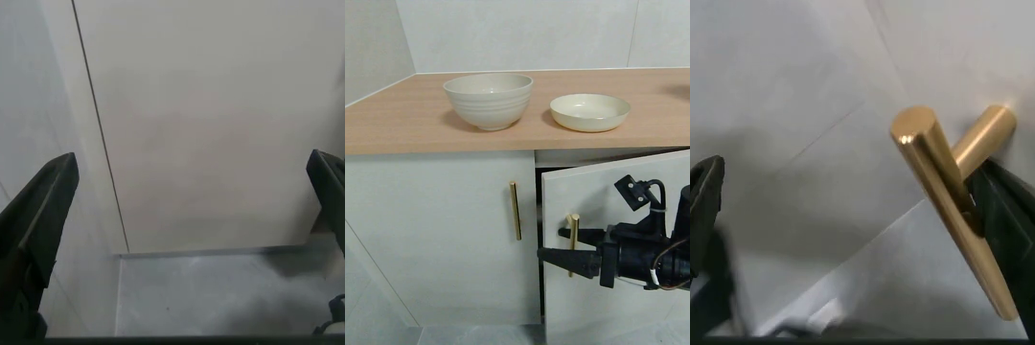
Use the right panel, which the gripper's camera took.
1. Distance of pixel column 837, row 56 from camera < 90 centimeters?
Yes.
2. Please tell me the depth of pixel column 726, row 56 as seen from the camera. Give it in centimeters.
About 51 centimeters.
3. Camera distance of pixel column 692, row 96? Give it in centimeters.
About 53 centimeters.
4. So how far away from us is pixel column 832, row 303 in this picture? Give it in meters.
About 0.87 meters.
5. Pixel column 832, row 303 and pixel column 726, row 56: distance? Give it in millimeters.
About 691 millimeters.
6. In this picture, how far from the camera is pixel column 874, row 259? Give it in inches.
About 34 inches.
